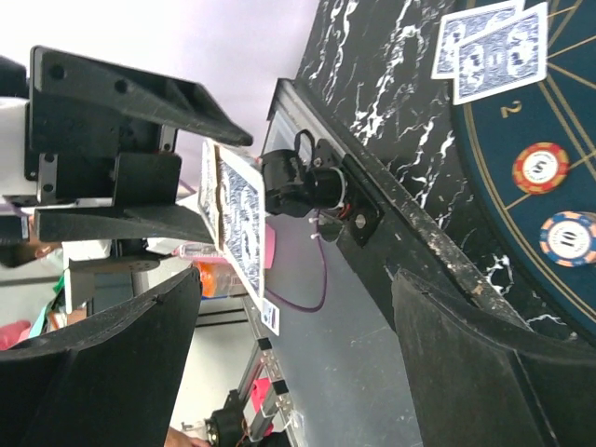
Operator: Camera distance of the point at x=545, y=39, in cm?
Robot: 29.9 cm
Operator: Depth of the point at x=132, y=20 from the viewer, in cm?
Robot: 58.3 cm
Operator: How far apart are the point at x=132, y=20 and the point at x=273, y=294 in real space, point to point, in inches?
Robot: 22.9 in
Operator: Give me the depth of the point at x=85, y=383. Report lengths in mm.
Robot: 69 mm
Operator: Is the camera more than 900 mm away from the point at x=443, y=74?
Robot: no
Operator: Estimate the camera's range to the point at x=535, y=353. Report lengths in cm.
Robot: 6.4 cm
